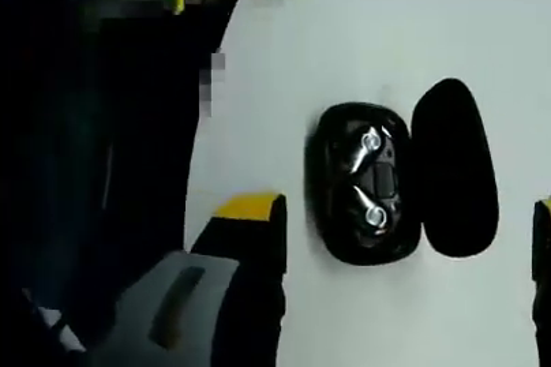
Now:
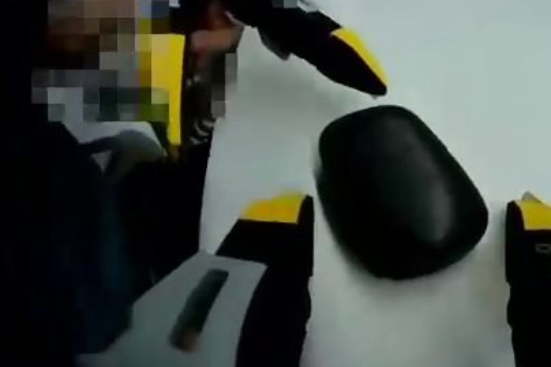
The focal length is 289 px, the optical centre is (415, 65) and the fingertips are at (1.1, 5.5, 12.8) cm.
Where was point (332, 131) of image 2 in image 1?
[330, 114]
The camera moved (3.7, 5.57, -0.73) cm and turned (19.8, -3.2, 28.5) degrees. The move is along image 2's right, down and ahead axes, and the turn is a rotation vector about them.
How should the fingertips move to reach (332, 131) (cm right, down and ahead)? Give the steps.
In image 1: (330, 114)
Lens distortion: small
Without the rotation = (330, 114) rotated by (-19.8, 3.2, -28.5) degrees = (400, 260)
Parallax in y = 260 − 131 = 129 px
Pixels from centre = 260 − 65 = 195 px
Depth = (focal length × move down − pixels from centre × move ahead) ÷ parallax = (289 × 5.57 − 195 × (-0.73)) ÷ 129 = (1609.73 − (-142.35)) ÷ 129 = 1752.08 ÷ 129 = 13.6 cm
Right of the camera ≈ -4.1 cm
Down from the camera ≈ 3.3 cm
Offset = (right, down, depth) − fingertips = (-4.1, 3.3, 13.6) − (1.1, 5.5, 12.8) = (-5.2, -2.2, 0.8) cm
Between the fingers? no
